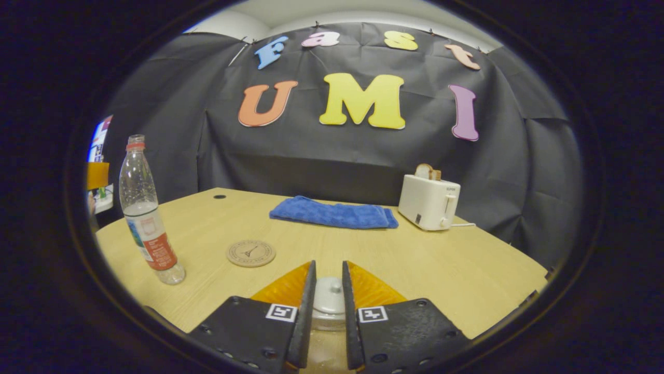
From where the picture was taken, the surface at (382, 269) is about 27.2 centimeters away.
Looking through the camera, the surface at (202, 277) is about 17.7 centimeters away.
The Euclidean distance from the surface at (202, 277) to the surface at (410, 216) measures 59.8 centimeters.
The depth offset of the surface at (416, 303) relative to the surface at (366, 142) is -59.6 centimeters.
